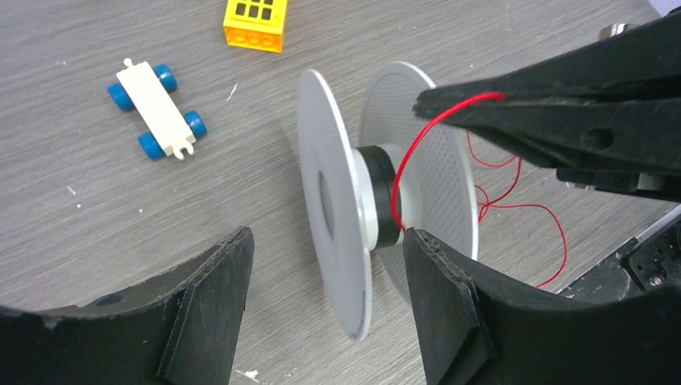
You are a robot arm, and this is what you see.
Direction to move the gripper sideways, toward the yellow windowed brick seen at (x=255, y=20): left.
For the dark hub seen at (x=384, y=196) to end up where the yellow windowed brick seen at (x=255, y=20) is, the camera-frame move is 12 centimetres to the left, 19 centimetres up and 15 centimetres forward.
